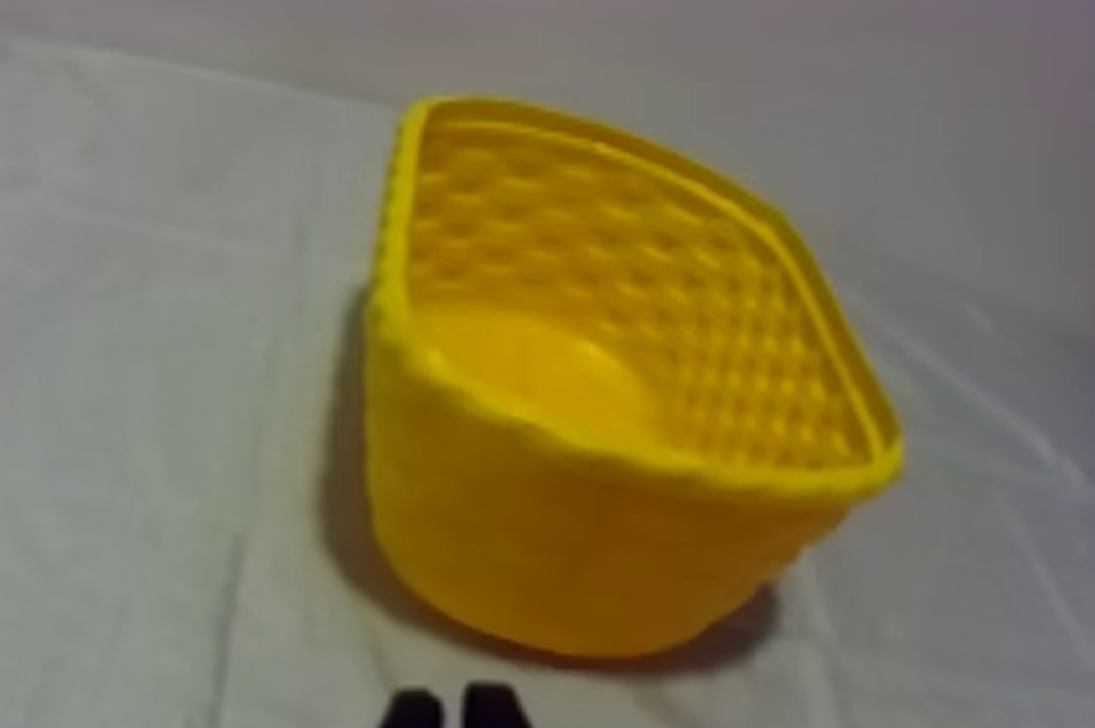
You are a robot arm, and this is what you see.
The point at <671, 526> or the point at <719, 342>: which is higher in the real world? point at <671, 526>
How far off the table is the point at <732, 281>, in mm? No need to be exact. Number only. 68
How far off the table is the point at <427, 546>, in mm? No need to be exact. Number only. 36
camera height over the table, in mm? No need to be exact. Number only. 276
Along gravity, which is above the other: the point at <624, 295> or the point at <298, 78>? point at <624, 295>
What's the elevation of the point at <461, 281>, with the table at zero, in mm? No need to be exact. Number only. 17
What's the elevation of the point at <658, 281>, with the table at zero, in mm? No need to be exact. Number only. 46
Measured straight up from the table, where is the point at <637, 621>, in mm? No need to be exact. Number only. 31
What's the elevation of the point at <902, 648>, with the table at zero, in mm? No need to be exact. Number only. 0
